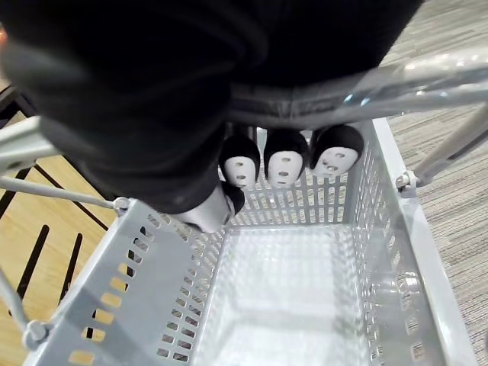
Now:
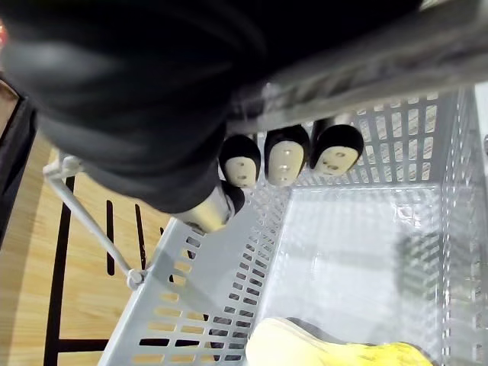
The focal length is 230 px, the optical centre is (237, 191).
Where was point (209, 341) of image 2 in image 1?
out of view
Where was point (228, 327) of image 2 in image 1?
out of view
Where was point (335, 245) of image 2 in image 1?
[279, 345]
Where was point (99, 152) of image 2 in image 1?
on the gripper
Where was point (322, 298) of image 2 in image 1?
out of view
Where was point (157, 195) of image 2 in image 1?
on the gripper
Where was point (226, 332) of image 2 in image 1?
out of view
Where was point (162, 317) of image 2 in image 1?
out of view
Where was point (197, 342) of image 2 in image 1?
out of view
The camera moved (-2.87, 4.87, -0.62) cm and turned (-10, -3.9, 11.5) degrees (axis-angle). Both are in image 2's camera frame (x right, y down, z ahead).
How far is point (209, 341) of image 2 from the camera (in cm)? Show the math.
Match in image 1: out of view, so can't triangulate
Depth ≈ 25.3 cm
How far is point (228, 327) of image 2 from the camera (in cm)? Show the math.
Match in image 1: out of view, so can't triangulate
Depth ≈ 27.6 cm
